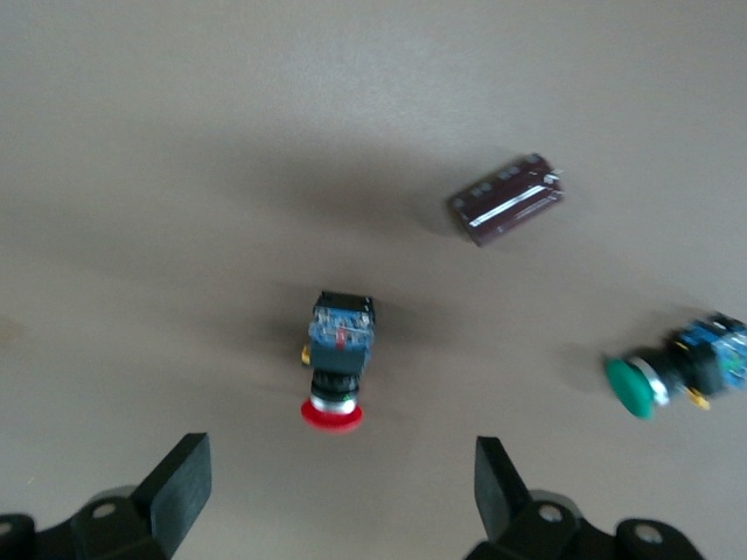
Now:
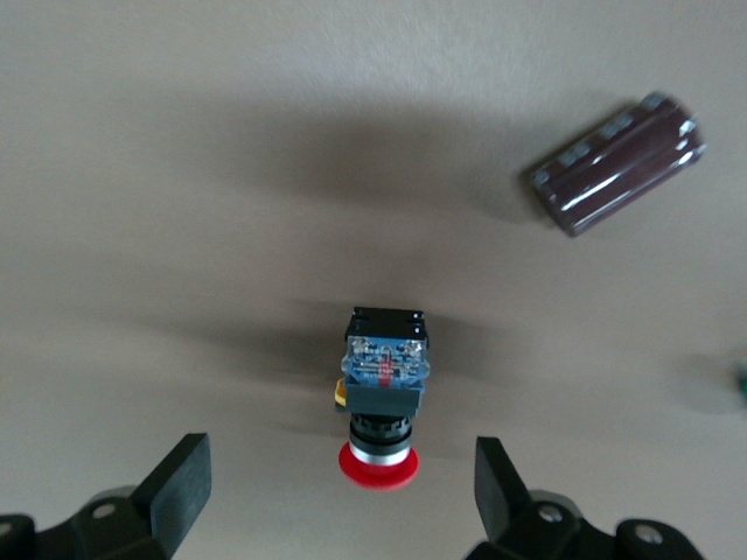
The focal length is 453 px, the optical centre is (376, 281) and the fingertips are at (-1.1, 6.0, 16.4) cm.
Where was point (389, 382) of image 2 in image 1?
[343, 346]
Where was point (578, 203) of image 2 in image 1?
[483, 224]
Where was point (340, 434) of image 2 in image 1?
[302, 393]
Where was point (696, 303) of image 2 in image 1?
[571, 304]
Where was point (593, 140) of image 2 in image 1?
[494, 181]
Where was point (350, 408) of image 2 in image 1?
[313, 365]
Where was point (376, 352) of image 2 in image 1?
[335, 321]
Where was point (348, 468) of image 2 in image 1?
[308, 415]
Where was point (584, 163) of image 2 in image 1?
[488, 197]
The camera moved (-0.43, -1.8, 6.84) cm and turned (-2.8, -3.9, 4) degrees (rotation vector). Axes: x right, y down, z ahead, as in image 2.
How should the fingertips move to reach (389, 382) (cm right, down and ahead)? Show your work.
Same point in image 1: (343, 346)
Lens distortion: small
With the camera's turn undone = (343, 346) rotated by (2.8, 3.9, -4) degrees = (378, 324)
Shift in y = 324 - 382 = -58 px
Pixels from centre = 324 - 281 = 43 px
Depth = (focal length × move down - pixels from centre × move ahead) / shift = (453 × (-1.8) - 43 × 6.84) / (-58) = (-815.4 - 294.12) / (-58) = -1109.52 / (-58) = 19.1 cm
Right of the camera = (x - centre x) × depth / focal length = (389 - 376) × 19.1 / 453 = 0.5 cm
Down from the camera = (y - centre y) × depth / focal length = (382 - 281) × 19.1 / 453 = 4.3 cm
From the fingertips = (right, down, depth) - fingertips = (0.5, 4.3, 19.1) - (-1.1, 6.0, 16.4) = (1.6, -1.7, 2.7) cm
Would closing now pinch that exact spot? no
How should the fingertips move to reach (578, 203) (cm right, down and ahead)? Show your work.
Same point in image 1: (483, 224)
Lens distortion: small
With the camera's turn undone = (483, 224) rotated by (2.8, 3.9, -4) degrees = (512, 191)
Shift in x = 512 - 578 = -66 px
Pixels from centre = 512 - 376 = 136 px
Depth = (focal length × move right - pixels from centre × move ahead) / shift = (453 × (-0.43) - 136 × 6.84) / (-66) = (-194.79 - 930.24) / (-66) = -1125.03 / (-66) = 17.0 cm
Right of the camera = (x - centre x) × depth / focal length = (578 - 376) × 17.0 / 453 = 7.6 cm
Down from the camera = (y - centre y) × depth / focal length = (203 - 281) × 17.0 / 453 = -2.9 cm
From the fingertips = (right, down, depth) - fingertips = (7.6, -2.9, 17.0) - (-1.1, 6.0, 16.4) = (8.7, -8.9, 0.6) cm
Would closing now pinch that exact spot? no
